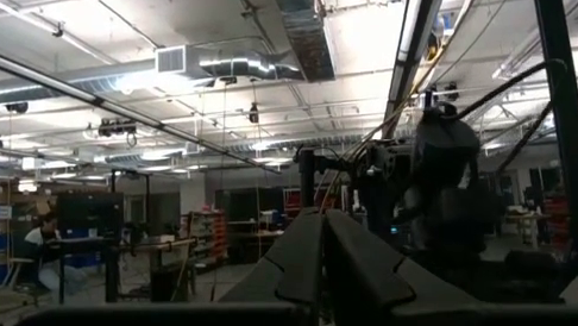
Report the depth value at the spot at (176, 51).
3.57 m

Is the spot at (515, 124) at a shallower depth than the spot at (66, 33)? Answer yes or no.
no

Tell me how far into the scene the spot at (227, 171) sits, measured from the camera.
5.71 m

